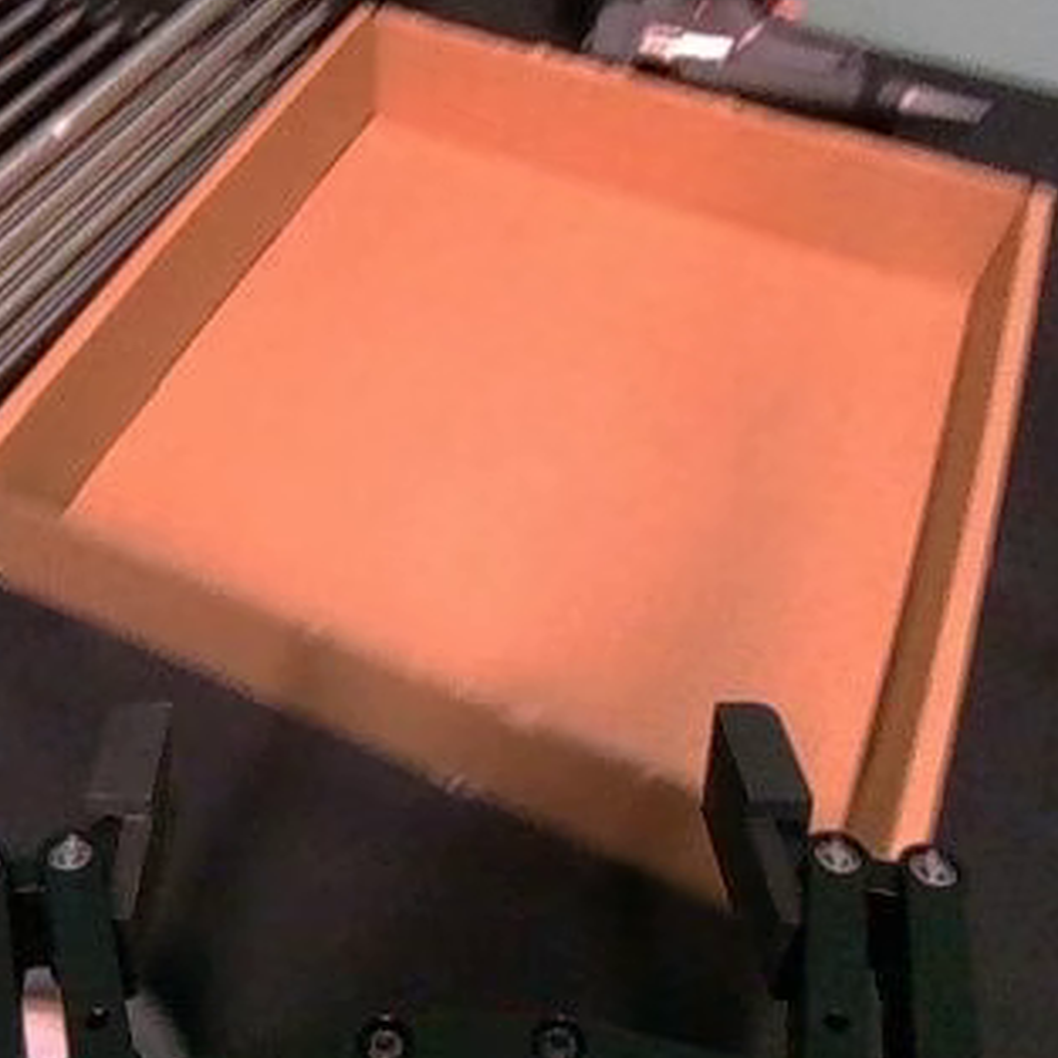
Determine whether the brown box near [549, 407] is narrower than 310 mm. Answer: Yep.
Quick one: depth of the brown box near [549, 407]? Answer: ~34.3 cm.
